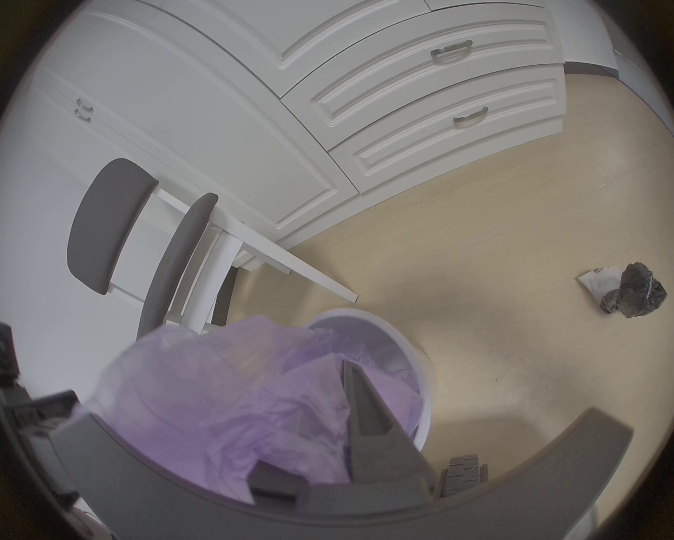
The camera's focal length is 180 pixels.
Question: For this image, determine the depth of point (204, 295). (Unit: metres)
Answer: around 0.241 m

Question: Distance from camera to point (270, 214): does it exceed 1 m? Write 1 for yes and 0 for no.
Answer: 0

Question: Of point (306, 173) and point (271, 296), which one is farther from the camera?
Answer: point (271, 296)

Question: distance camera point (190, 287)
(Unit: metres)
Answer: around 0.229 m

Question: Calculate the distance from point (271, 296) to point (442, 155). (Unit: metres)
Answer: around 0.836 m

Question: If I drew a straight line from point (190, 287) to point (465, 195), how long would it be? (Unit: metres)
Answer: around 0.664 m

